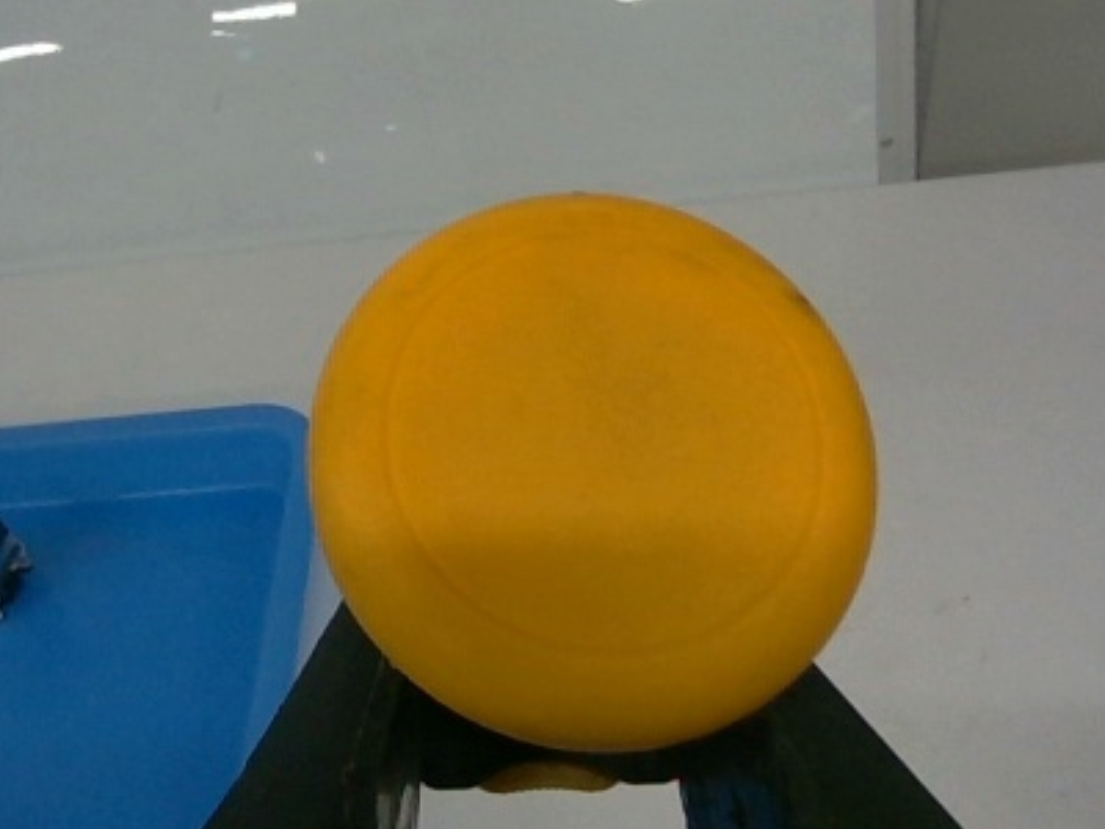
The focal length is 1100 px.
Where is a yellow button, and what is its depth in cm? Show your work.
Location: (598, 473)
Edges: (310, 472), (871, 472)
Span in pixels = 871 - 310 = 561 px
Physical span ~ 3.6 cm
Depth = focal length * physical span / span in pixels = 1100 * 3.6 / 561 = 7.1 cm
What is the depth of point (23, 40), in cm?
62.4
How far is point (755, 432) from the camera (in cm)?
7.0
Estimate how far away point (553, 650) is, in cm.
6.5
